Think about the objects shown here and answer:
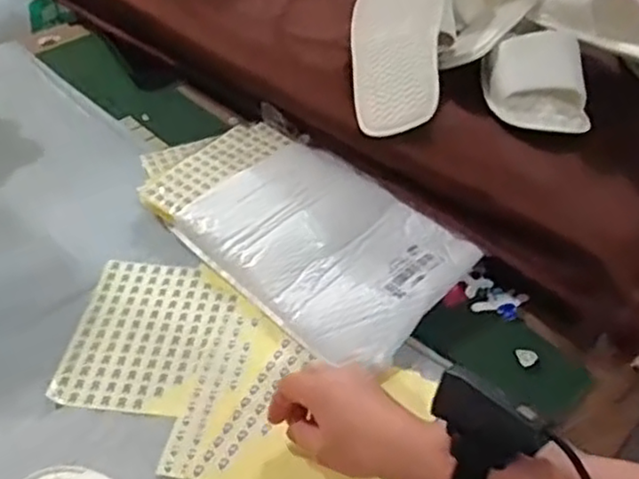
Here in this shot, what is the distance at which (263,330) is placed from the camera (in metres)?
0.632

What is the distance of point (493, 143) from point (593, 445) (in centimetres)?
28.8

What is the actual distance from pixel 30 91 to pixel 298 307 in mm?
538

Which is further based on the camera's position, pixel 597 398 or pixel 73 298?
pixel 73 298

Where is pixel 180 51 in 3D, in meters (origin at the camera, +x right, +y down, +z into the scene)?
(-0.181, -0.246, 0.890)

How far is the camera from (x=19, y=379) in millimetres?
599

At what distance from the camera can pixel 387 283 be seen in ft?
2.103

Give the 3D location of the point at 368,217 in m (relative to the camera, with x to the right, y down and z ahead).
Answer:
(0.051, -0.023, 0.707)

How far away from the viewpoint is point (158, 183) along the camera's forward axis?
0.739 meters

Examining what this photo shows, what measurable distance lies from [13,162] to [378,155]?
43.2 centimetres

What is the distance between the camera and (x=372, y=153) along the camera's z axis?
0.713 meters

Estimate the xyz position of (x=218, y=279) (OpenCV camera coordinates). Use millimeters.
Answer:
(-100, 40, 676)

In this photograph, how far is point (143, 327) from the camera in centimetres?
63.1

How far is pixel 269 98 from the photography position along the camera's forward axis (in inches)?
31.43

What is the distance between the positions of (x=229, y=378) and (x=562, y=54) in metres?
0.472

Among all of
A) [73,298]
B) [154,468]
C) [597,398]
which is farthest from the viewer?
[73,298]

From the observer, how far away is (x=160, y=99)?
912 millimetres

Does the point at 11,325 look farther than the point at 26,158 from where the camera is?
No

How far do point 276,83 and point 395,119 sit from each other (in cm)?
16.6

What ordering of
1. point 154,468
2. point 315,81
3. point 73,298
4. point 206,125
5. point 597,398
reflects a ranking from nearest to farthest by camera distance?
1. point 154,468
2. point 597,398
3. point 73,298
4. point 315,81
5. point 206,125

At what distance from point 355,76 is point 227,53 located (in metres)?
0.182

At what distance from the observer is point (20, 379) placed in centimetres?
59.8
